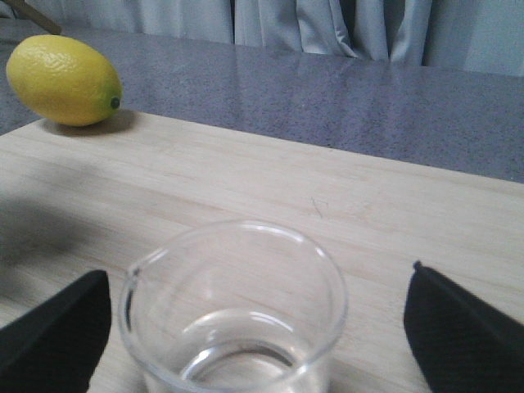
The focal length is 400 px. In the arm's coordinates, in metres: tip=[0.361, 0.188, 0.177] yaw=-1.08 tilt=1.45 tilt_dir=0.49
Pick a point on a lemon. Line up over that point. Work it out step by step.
Lemon: at (64, 79)
Going straight down, the gripper lands at: (270, 369)
Offset right in the image ≈ -0.134 m
Offset up in the image ≈ 0.196 m
Image right, in the arm's axes = (cos(yaw), sin(yaw)) = (cos(-1.08), sin(-1.08)) = (0.471, -0.882)
Image up, in the arm's axes = (-sin(yaw), cos(yaw)) = (0.882, 0.471)
Move = offset right × image right + offset up × image up = -0.134 × (0.471, -0.882) + 0.196 × (0.882, 0.471) = (0.110, 0.211) m
Target = tip + move = (0.361, 0.188) + (0.110, 0.211) = (0.471, 0.399) m
Length of the move = √(0.110² + 0.211²) = 0.238 m
Lined up before the move (within 0.02 m)? 0.238 ≥ 0.02, so no
